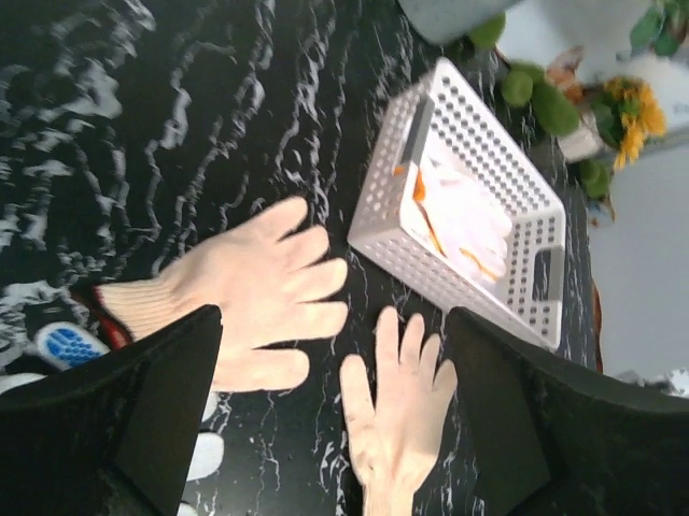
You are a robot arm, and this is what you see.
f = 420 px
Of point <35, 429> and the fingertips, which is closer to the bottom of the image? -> Point <35, 429>
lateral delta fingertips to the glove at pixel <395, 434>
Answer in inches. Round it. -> Right 2 inches
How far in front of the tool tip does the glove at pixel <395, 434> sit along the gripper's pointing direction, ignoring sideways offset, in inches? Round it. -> 2 inches
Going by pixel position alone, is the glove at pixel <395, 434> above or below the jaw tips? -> Below
